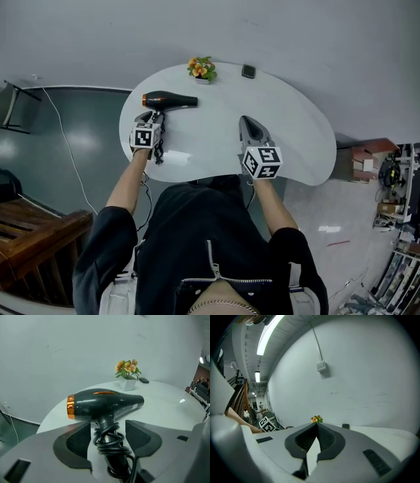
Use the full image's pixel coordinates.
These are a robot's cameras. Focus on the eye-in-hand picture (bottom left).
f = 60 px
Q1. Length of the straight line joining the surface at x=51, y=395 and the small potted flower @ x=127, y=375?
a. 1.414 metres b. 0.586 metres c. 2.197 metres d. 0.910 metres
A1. b. 0.586 metres

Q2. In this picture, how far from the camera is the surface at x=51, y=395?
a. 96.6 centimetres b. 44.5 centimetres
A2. b. 44.5 centimetres

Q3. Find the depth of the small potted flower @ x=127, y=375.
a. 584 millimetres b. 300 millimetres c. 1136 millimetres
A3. b. 300 millimetres

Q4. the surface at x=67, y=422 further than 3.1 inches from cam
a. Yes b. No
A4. a. Yes

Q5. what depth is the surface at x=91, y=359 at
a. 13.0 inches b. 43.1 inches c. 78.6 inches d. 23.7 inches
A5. a. 13.0 inches

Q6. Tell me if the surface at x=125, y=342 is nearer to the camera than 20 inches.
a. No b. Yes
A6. b. Yes

